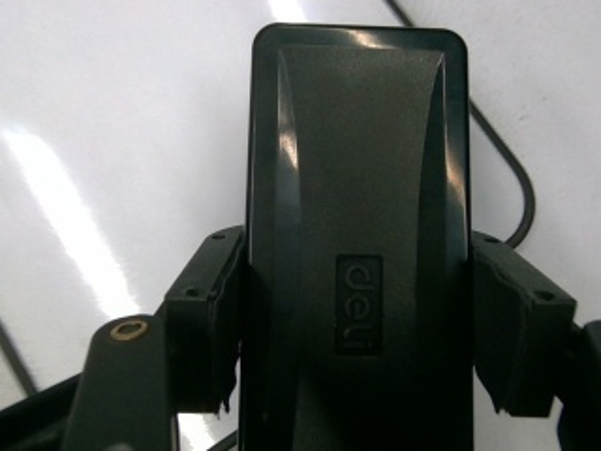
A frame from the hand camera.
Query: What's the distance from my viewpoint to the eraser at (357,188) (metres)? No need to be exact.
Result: 0.08 m
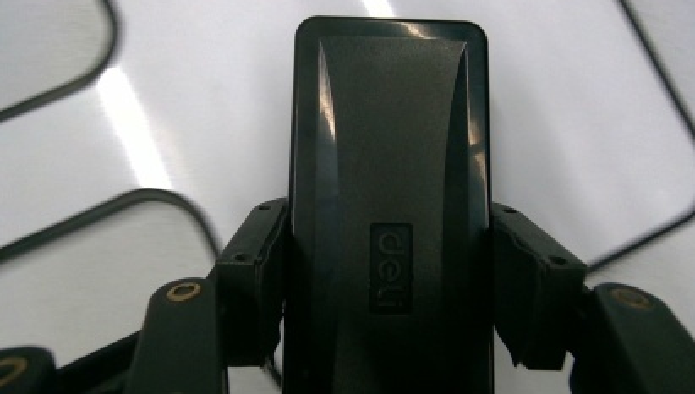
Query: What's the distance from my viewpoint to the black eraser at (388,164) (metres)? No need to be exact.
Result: 0.08 m
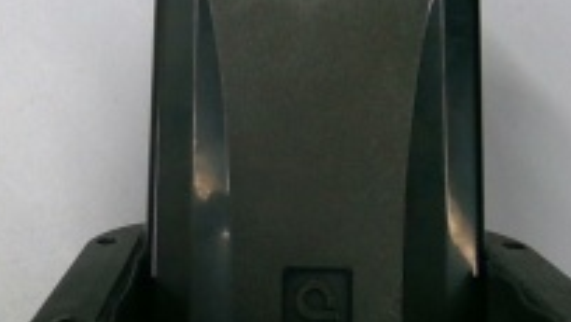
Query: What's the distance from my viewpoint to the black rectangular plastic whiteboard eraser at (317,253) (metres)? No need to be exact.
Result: 0.08 m
